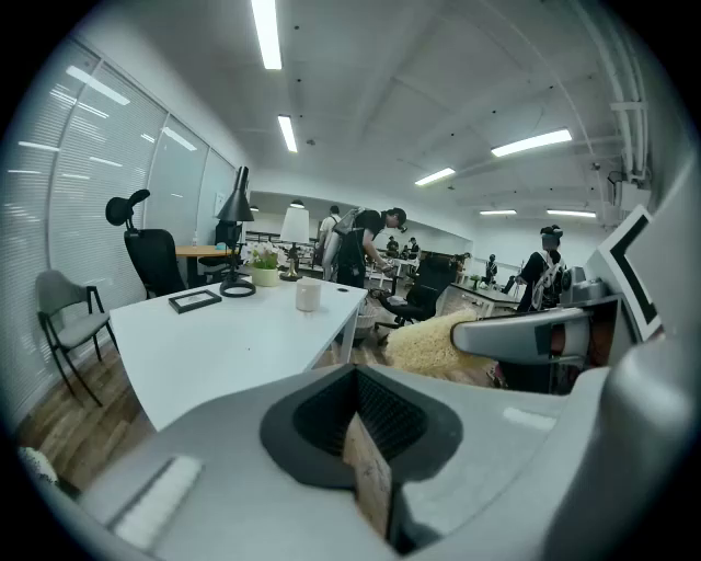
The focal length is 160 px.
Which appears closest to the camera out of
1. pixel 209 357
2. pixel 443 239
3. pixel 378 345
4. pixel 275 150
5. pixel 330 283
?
pixel 209 357

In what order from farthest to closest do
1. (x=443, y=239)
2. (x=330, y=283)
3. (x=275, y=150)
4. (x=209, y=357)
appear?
(x=443, y=239)
(x=275, y=150)
(x=330, y=283)
(x=209, y=357)

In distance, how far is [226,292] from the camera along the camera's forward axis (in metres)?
0.552

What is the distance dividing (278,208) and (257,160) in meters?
1.418

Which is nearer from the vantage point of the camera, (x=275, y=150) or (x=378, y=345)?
(x=378, y=345)

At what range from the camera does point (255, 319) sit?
414 mm

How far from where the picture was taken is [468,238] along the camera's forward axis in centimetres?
507.0

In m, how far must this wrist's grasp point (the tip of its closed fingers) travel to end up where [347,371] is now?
0.016

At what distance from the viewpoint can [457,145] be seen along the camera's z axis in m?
2.417

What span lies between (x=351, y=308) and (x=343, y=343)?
38.4 cm

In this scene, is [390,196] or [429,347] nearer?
[429,347]

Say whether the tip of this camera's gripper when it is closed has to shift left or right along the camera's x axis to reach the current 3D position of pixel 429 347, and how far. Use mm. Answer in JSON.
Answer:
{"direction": "right", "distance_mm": 63}

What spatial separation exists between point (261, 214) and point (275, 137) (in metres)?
2.015

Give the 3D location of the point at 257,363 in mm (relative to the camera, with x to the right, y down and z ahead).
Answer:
(-177, 154, 266)

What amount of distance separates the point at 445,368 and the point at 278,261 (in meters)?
0.729

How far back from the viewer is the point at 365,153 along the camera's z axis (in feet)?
10.656

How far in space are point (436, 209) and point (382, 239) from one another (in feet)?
6.478

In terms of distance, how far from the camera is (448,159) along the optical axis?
289.2cm

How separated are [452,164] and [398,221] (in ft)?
10.199

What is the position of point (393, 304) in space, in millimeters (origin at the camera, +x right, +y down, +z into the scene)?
(436, 242, 1711)

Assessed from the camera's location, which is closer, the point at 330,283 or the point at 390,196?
the point at 330,283

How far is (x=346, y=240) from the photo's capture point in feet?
5.278

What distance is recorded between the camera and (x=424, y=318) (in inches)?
66.53

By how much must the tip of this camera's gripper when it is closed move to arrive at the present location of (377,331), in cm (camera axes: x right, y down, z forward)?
(30.1, 57.5, 189.4)

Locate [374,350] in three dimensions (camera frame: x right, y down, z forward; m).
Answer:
(0.220, 0.708, 1.618)

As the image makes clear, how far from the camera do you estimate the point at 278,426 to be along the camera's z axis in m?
0.041

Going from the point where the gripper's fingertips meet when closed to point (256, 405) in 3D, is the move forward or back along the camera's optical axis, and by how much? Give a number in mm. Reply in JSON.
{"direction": "back", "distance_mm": 60}
